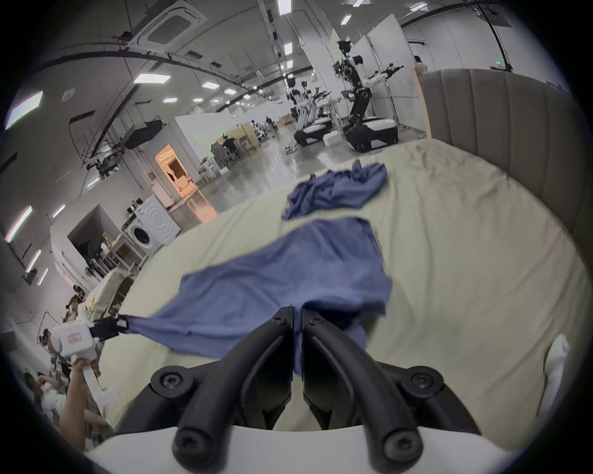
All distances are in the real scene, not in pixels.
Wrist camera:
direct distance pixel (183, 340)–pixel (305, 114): 4.06 metres
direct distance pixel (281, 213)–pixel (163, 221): 2.84 metres
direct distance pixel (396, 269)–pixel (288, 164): 3.01 metres
